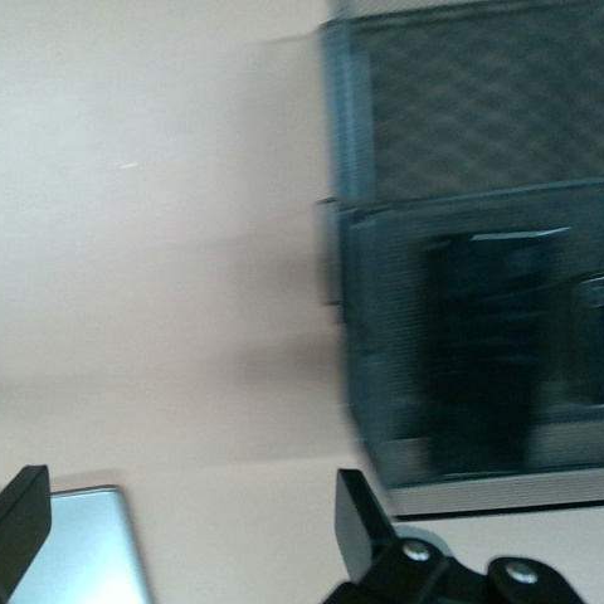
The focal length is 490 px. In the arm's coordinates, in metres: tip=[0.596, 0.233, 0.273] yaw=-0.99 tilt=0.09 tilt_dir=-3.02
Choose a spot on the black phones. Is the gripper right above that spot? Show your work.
Black phones: at (490, 351)
Where the gripper would land: (227, 308)
Offset right in the image ≈ 0.168 m
Offset up in the image ≈ 0.000 m
Image right, in the arm's axes = (cos(yaw), sin(yaw)) = (cos(-0.99), sin(-0.99)) = (0.549, -0.836)
Image up, in the arm's axes = (-sin(yaw), cos(yaw)) = (0.836, 0.549)
Move = offset right * image right + offset up * image up = 0.168 * (0.549, -0.836) + 0.000 * (0.836, 0.549) = (0.092, -0.140) m
Target = tip + move = (0.596, 0.233) + (0.092, -0.140) = (0.688, 0.093) m
Length of the move = sqrt(0.092^2 + (-0.140)^2) = 0.168 m
Lined up (within 0.02 m)? 0.168 >= 0.02, so no
